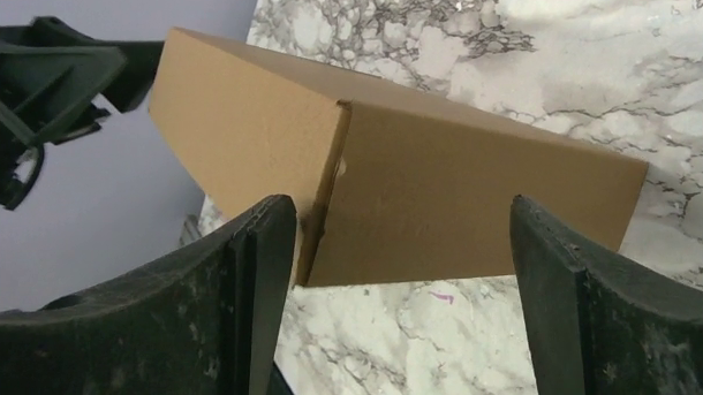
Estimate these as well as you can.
[INFO] forward distance from the fingertips along the gripper's axis to the box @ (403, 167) (centimeters): 1.3
